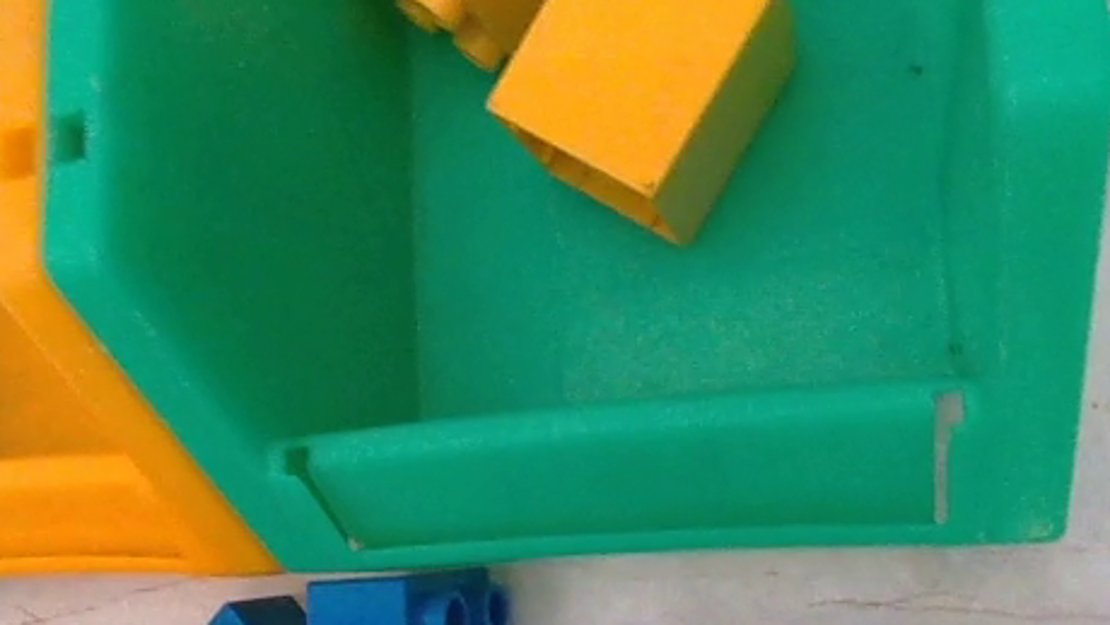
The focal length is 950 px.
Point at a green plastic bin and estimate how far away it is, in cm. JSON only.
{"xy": [425, 358], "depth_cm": 18.4}
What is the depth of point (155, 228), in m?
0.12
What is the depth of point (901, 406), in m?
0.12
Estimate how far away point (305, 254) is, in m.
0.15
